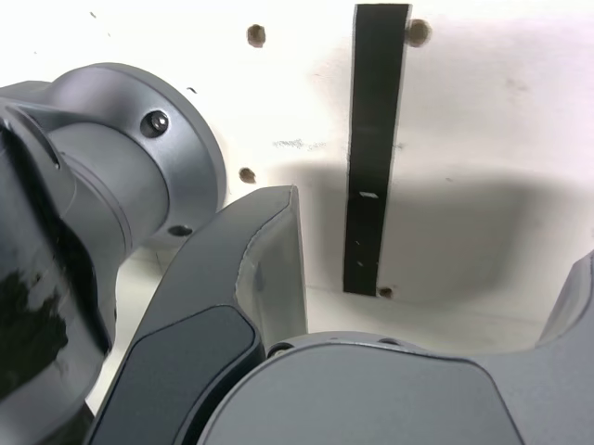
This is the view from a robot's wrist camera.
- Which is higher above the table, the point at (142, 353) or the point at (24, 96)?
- the point at (142, 353)
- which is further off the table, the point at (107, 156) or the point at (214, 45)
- the point at (107, 156)
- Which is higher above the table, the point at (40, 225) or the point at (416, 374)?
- the point at (416, 374)
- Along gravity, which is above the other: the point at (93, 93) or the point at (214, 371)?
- the point at (214, 371)
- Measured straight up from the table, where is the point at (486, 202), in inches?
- 0.0 inches
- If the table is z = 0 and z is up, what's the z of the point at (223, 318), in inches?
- 4.5 inches
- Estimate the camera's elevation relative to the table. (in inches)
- 6.2 inches
